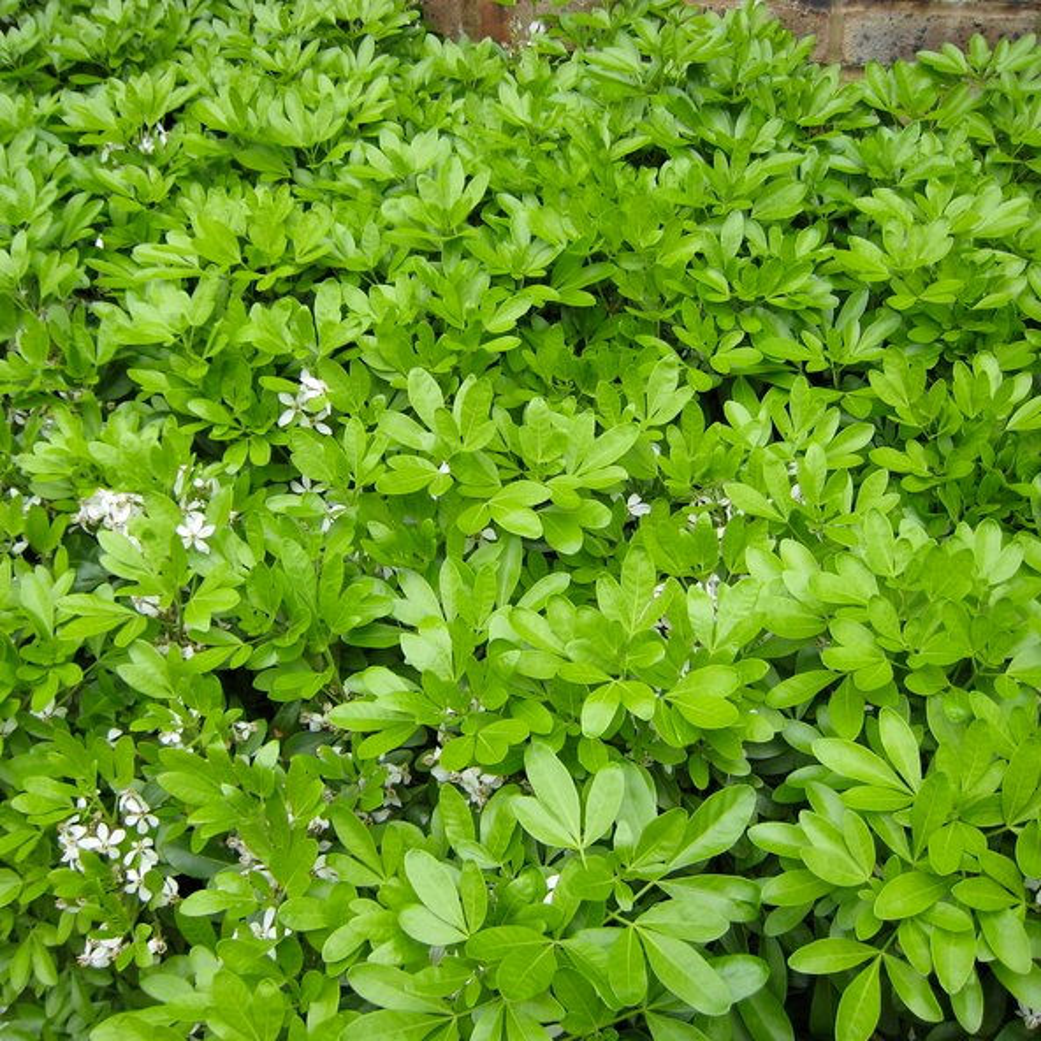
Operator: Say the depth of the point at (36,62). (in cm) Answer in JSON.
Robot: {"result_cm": 150.1}
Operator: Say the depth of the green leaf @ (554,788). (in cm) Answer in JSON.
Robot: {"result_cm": 81.9}
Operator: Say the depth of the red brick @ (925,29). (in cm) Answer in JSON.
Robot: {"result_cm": 158.6}
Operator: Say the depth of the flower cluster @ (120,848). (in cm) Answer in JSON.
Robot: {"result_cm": 91.8}
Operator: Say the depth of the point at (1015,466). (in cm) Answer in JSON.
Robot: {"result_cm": 102.1}
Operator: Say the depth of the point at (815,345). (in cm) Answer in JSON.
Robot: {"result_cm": 109.3}
